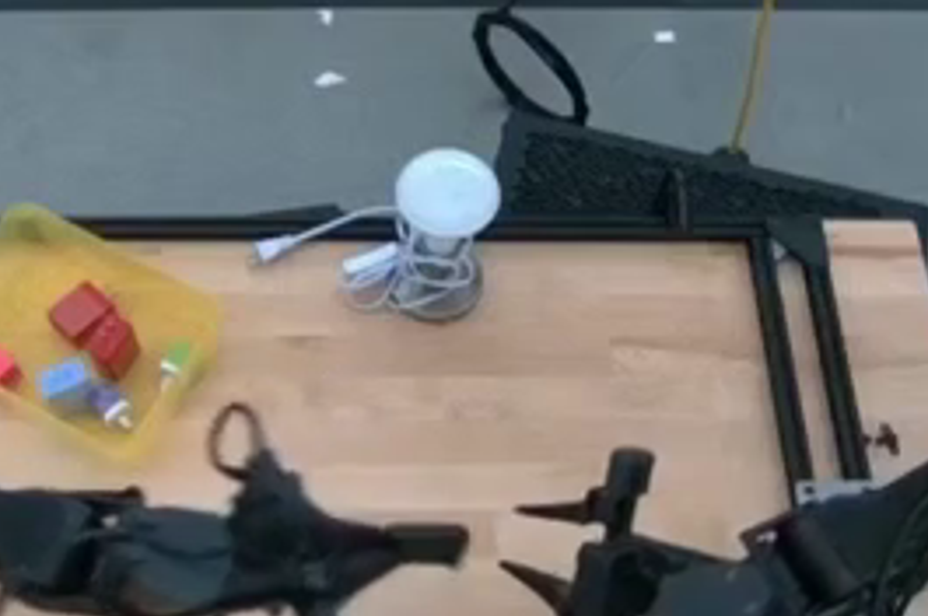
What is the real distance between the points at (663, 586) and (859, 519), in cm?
13.6
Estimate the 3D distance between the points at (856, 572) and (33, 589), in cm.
54.2
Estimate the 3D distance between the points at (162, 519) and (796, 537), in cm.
42.8
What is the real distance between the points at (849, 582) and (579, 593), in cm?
17.6
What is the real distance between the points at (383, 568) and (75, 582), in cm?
21.9
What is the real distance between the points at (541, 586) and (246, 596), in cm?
23.1
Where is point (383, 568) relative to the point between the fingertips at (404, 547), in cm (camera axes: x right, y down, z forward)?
-1.6, 1.3, -1.8
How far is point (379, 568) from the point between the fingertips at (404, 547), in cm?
3.1
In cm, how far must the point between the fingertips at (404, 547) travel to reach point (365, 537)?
3.1
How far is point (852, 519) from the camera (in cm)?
74.6
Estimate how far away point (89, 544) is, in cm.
73.5
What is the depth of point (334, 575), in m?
0.764
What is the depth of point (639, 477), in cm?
80.9
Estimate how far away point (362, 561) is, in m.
0.790
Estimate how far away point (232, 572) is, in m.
0.745
